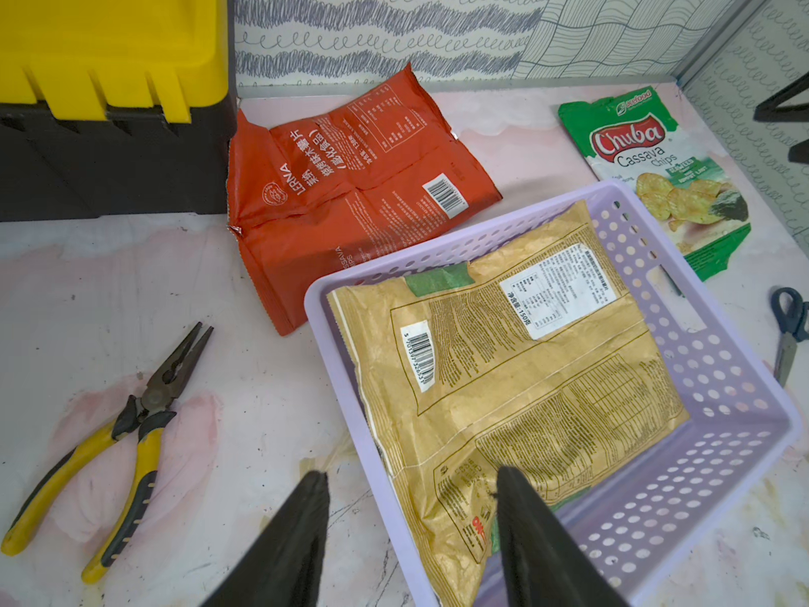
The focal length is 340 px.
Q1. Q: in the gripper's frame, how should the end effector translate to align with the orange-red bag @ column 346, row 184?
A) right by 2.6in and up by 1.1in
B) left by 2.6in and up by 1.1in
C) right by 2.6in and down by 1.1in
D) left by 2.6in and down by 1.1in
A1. B)

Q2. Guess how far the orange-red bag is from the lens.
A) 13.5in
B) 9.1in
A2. A)

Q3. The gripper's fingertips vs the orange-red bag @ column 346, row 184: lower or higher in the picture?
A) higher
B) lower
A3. B)

